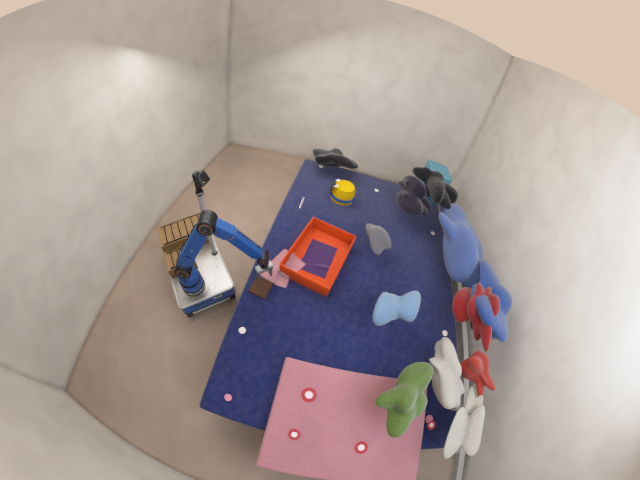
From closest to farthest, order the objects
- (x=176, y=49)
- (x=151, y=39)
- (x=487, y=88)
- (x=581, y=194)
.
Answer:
(x=581, y=194) < (x=151, y=39) < (x=176, y=49) < (x=487, y=88)

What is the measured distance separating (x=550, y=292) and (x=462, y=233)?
0.97 metres

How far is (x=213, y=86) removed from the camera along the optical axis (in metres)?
2.78

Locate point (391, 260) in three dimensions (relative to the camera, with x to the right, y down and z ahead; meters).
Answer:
(0.683, 0.196, 2.262)

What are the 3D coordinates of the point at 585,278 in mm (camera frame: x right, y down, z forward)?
(1841, 267, 951)

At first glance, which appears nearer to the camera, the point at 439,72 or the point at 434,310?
the point at 434,310

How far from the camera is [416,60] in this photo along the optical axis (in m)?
2.39

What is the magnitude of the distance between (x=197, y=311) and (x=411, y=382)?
181.8 cm

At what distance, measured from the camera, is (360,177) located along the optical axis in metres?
3.06

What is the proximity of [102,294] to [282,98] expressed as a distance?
11.396 feet

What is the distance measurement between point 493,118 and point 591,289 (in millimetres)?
2597

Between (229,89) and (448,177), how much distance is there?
3.45 metres

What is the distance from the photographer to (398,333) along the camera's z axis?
70.58 inches

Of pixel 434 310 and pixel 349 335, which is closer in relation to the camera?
pixel 349 335

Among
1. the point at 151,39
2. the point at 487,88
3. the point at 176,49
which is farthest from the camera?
the point at 487,88

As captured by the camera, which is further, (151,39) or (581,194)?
(151,39)

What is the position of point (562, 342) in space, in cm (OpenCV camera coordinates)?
(172.0, 72.7, 100.3)

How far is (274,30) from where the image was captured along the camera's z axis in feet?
7.88

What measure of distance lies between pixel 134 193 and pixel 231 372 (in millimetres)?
2062

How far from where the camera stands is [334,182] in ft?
9.49

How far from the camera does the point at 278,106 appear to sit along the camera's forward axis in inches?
130.15

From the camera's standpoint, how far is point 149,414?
52.04 inches

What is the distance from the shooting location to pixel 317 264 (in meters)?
2.08
